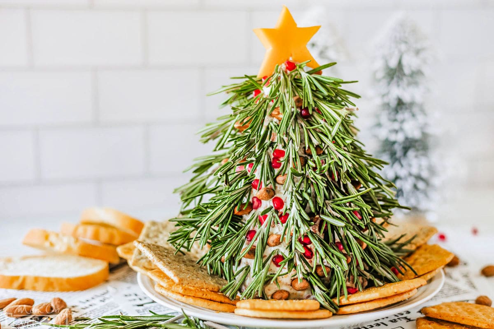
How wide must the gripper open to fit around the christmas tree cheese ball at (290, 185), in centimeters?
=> 12.1cm
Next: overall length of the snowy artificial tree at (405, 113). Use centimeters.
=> 17.6cm
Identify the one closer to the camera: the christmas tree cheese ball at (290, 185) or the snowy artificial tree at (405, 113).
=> the christmas tree cheese ball
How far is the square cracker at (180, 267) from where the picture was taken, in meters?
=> 0.429m
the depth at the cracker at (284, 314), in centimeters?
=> 38.3cm
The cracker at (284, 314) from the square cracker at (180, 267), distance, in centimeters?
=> 7.8cm
